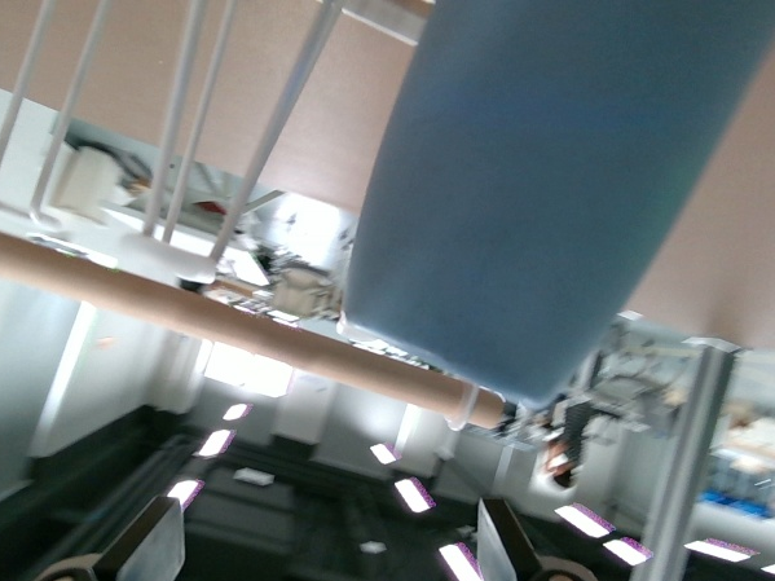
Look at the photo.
What is the Euclidean distance from the gripper fingertips to the cup in cm? Just the number.
Answer:
11.5
